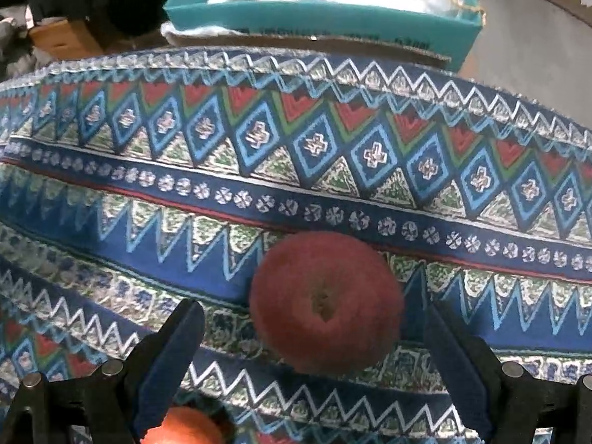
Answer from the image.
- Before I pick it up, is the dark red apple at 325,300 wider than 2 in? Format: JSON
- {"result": true}
